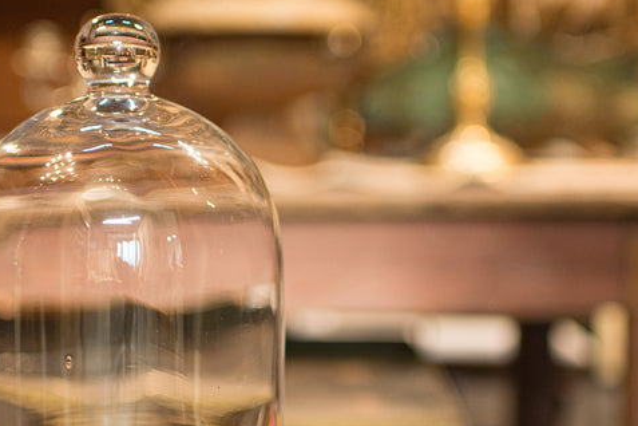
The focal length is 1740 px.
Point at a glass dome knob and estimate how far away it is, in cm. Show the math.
Location: (117, 51)
Edges: (75, 50), (158, 51)
Size in the image = sqrt((158 - 75)**2 + (51 - 50)**2) = 83 px
Physical size ~ 3.5 cm
Distance from the camera = focal length * physical size / size in the image = 1740 * 3.5 / 83 = 73.4 cm
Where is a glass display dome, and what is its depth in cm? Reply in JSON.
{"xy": [114, 323], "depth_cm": 82.6}
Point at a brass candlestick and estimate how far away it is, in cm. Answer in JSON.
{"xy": [472, 56], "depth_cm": 188.1}
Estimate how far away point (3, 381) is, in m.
0.820
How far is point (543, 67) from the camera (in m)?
2.400
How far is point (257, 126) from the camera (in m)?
1.706
